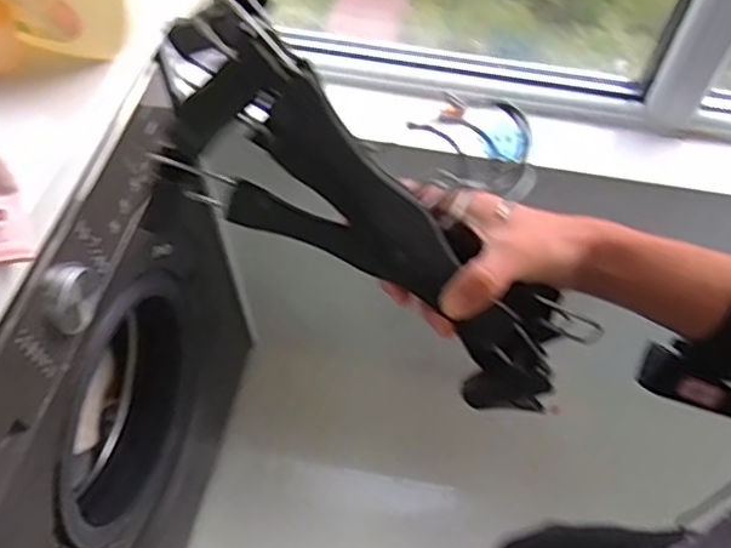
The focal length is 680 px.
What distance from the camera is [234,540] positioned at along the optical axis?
4.247 ft

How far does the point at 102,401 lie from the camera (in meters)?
1.103

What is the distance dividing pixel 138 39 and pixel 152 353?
2.126 feet

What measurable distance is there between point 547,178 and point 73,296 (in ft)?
1.863

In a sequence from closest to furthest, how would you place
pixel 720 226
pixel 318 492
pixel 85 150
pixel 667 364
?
pixel 667 364 < pixel 85 150 < pixel 720 226 < pixel 318 492

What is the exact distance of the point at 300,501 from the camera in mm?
1383

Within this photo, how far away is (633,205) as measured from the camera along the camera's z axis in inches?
34.18

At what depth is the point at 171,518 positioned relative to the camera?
122.5 cm

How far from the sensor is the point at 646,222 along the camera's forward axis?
0.880 metres

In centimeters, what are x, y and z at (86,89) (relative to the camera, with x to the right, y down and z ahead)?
(-30.6, -20.5, 75.4)

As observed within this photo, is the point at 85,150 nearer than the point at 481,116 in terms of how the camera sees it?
Yes

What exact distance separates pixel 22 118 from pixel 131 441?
0.598 meters

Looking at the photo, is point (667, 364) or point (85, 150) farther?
point (85, 150)

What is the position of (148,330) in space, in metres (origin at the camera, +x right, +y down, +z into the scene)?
(-0.361, 0.092, 1.167)

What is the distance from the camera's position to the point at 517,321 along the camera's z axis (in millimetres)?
400

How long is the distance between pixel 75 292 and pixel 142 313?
1.516 feet

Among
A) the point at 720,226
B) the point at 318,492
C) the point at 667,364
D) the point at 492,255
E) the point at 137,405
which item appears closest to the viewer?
the point at 492,255

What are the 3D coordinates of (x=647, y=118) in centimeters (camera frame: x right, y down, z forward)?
(36.9, -20.4, 86.6)

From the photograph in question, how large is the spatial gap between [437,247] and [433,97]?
1.849 feet

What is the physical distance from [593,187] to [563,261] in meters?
0.511

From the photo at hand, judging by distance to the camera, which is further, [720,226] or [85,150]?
[720,226]

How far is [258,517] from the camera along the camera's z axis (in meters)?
1.331

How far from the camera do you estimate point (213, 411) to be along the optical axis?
4.410 ft
